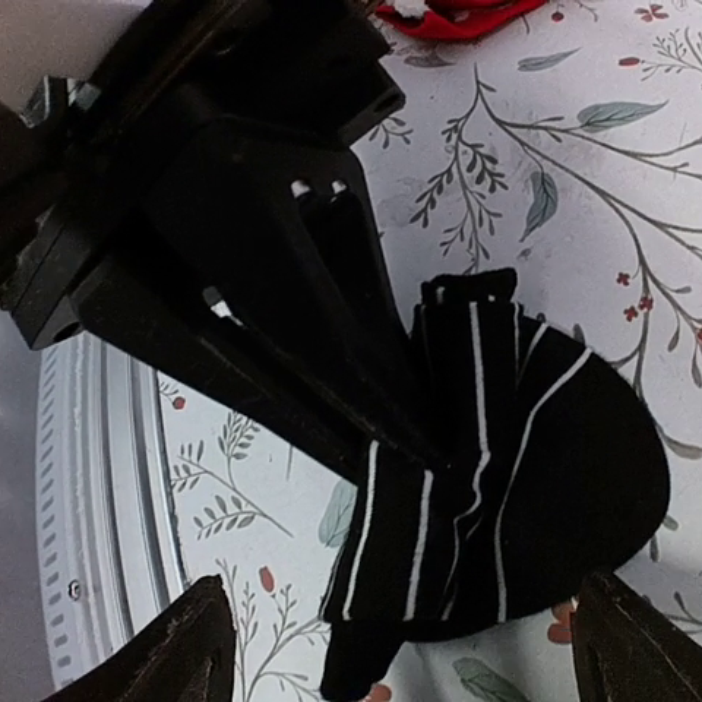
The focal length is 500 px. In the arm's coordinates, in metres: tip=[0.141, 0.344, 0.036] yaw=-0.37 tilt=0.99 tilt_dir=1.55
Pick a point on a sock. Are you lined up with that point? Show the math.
Sock: at (527, 461)
Spot straight below the gripper: (403, 602)
Offset right in the image ≈ 0.024 m
Offset up in the image ≈ 0.031 m
Image right, in the arm's axes = (cos(yaw), sin(yaw)) = (cos(-0.37), sin(-0.37)) = (0.932, -0.362)
Image up, in the arm's axes = (-sin(yaw), cos(yaw)) = (0.362, 0.932)
Move = offset right × image right + offset up × image up = 0.024 × (0.932, -0.362) + 0.031 × (0.362, 0.932) = (0.034, 0.020) m
Target = tip + move = (0.141, 0.344) + (0.034, 0.020) = (0.175, 0.364) m
Length of the move = √(0.034² + 0.020²) = 0.039 m
Lined up (within 0.02 m)? 0.039 ≥ 0.02, so no
